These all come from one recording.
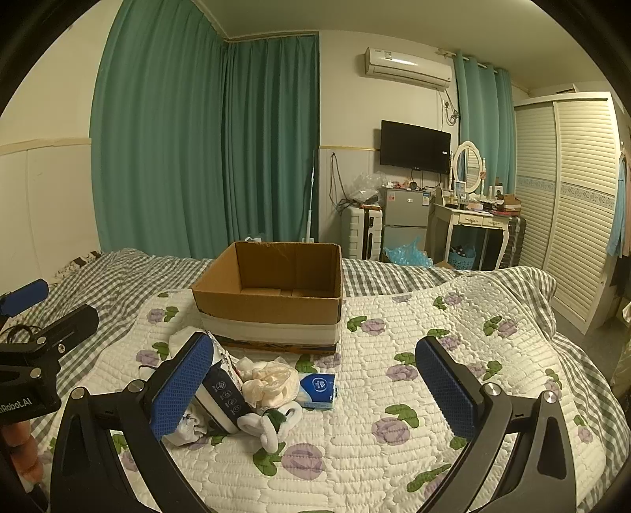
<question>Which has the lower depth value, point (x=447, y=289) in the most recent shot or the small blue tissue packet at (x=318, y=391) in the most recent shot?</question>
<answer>the small blue tissue packet at (x=318, y=391) in the most recent shot</answer>
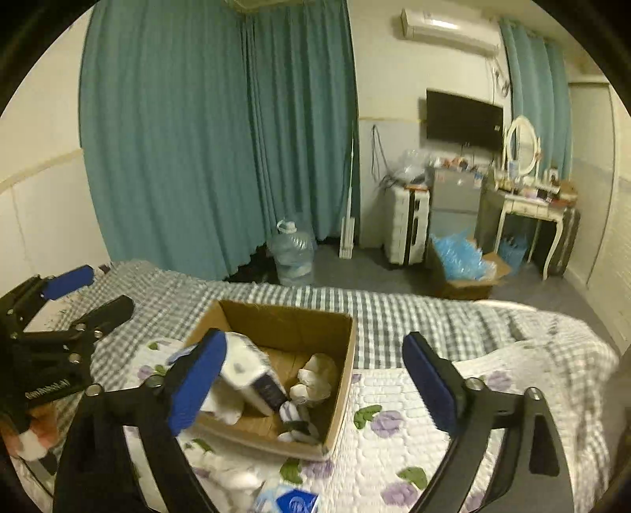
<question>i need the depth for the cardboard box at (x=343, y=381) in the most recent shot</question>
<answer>23.8 centimetres</answer>
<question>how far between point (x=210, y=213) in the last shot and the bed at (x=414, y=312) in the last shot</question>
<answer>137.5 centimetres</answer>
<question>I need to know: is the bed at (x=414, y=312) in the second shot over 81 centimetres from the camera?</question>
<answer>no</answer>
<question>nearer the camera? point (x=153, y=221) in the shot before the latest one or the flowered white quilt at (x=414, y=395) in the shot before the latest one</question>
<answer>the flowered white quilt at (x=414, y=395) in the shot before the latest one</answer>
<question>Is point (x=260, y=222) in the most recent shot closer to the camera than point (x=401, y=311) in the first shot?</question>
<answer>no</answer>
